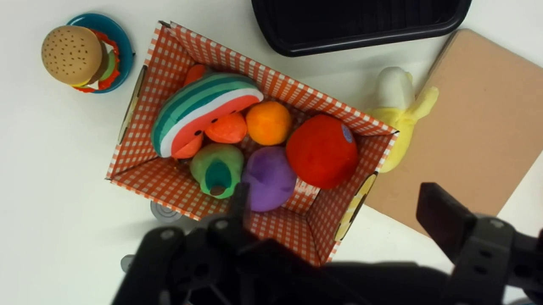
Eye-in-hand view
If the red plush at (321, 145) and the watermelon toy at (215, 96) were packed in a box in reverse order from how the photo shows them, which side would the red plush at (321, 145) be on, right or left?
left

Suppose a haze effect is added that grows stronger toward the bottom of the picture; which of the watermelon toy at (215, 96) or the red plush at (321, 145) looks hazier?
the red plush

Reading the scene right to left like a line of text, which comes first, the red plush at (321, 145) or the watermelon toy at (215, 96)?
the red plush

